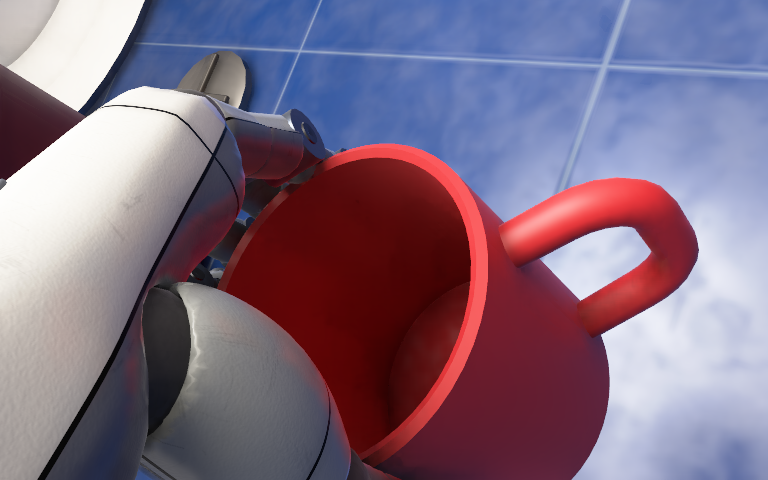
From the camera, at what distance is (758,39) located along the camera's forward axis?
43.7 centimetres

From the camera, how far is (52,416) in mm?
74

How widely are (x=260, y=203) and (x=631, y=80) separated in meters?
0.360

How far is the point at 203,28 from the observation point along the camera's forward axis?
2.626ft

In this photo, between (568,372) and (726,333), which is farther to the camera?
(726,333)

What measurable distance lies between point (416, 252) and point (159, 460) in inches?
5.31

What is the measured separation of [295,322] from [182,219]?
10.4 centimetres

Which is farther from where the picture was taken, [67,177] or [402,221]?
[402,221]

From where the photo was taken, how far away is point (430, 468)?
14.8cm

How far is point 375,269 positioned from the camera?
0.732ft

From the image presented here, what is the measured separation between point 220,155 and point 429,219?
89 millimetres

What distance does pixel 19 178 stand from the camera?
0.103m

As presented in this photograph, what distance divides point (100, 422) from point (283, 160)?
0.100 m

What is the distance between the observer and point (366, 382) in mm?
233

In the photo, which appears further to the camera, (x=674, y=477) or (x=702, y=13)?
(x=702, y=13)

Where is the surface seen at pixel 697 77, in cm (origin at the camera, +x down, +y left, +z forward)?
(-10.7, -20.7, 45.1)

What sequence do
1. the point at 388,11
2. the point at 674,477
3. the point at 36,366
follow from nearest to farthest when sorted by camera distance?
the point at 36,366 → the point at 674,477 → the point at 388,11

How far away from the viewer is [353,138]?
60.7 centimetres

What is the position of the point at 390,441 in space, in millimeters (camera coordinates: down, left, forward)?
(40, -1, 136)

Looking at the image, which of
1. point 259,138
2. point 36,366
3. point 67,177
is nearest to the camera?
point 36,366

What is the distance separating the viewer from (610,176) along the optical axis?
1.515ft

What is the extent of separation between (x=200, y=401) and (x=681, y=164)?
412 millimetres

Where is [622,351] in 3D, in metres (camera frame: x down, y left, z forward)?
(0.069, -0.147, 0.420)
